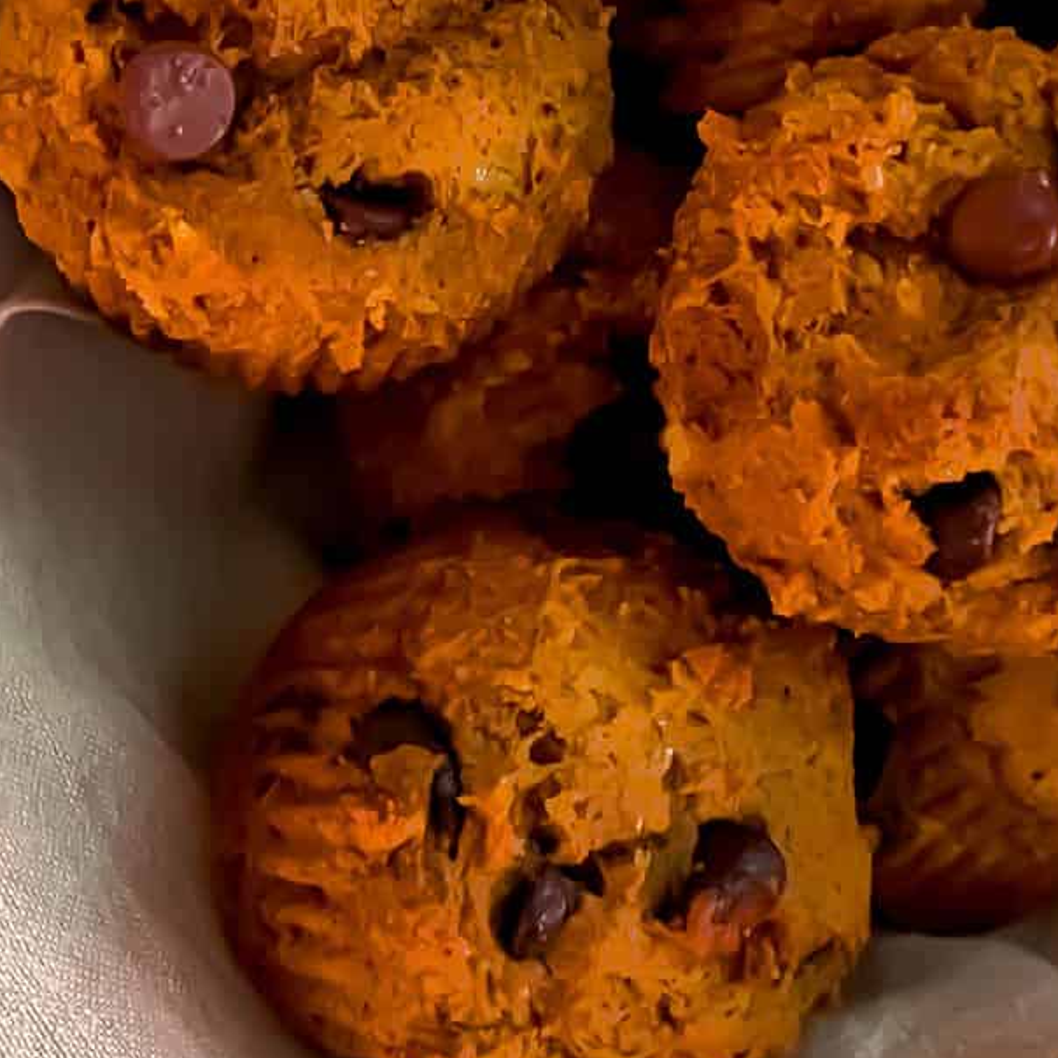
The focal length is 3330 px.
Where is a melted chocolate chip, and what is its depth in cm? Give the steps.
Pixel: (430, 740)
Endpoints: (379, 703), (463, 827)
Size in pixels = sqrt((463 - 379)^2 + (827 - 703)^2) = 150 px
Physical size ≈ 1.4 cm
Distance from the camera = focal length * physical size / size in pixels = 3330 * 1.4 / 150 = 31.1 cm
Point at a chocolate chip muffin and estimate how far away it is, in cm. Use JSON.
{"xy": [980, 338], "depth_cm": 30.4}
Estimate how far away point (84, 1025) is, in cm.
30.3
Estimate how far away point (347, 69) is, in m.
0.31
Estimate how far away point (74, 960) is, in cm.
30.5
